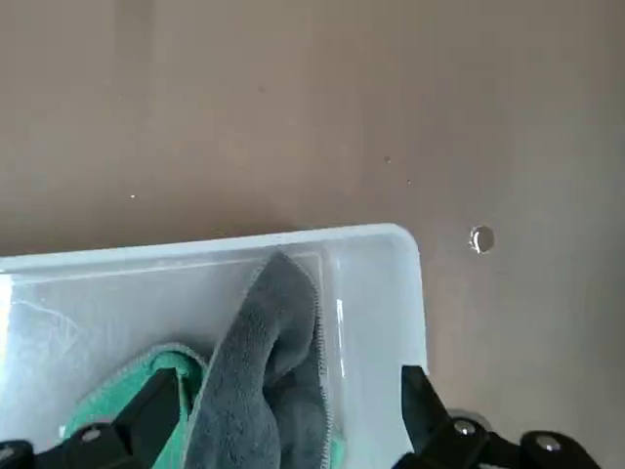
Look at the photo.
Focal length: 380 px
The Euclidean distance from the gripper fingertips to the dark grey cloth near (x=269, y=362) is 6.1 cm.
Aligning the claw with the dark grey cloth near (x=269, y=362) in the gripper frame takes 1.7 cm left and 2.3 cm down.
